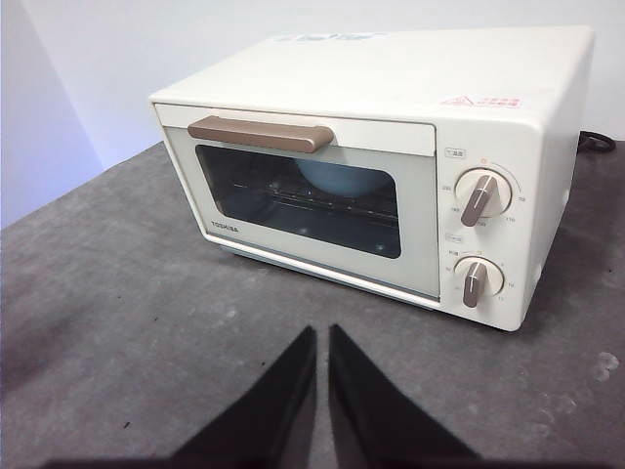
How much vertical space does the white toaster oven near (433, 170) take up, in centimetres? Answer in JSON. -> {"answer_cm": 20.4}
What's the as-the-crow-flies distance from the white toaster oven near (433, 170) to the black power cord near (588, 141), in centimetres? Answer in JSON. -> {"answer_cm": 42.4}
